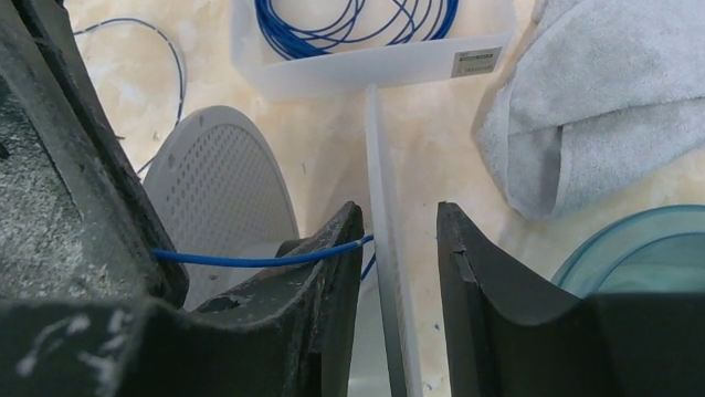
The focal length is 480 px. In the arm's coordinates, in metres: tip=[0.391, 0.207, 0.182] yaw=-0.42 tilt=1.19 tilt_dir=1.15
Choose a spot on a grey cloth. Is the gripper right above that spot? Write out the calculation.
Grey cloth: pixel (682, 25)
Going straight down, the gripper lands at: (407, 258)
Error right in the picture ≈ 0.173 m
Error up in the picture ≈ 0.139 m
Picture right, in the arm's axes = (cos(yaw), sin(yaw)) = (cos(-0.42), sin(-0.42)) = (0.913, -0.408)
Picture up, in the arm's axes = (-sin(yaw), cos(yaw)) = (0.408, 0.913)
Move = error right × picture right + error up × picture up = 0.173 × (0.913, -0.408) + 0.139 × (0.408, 0.913) = (0.215, 0.056) m
New position = tip + move = (0.391, 0.207) + (0.215, 0.056) = (0.606, 0.263) m
Length of the move = √(0.215² + 0.056²) = 0.222 m
Lined up (within 0.02 m)? 0.222 ≥ 0.02, so no
